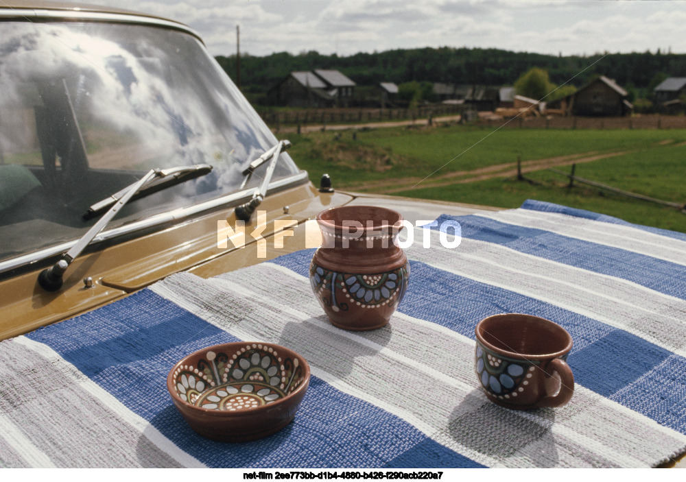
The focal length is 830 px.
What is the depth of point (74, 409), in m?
0.847
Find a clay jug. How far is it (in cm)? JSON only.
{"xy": [359, 266], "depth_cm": 89.3}
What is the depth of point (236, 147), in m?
1.032
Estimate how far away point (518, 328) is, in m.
0.874
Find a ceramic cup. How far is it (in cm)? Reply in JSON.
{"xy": [523, 361], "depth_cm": 84.5}
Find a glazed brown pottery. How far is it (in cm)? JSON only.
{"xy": [239, 389], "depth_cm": 85.7}
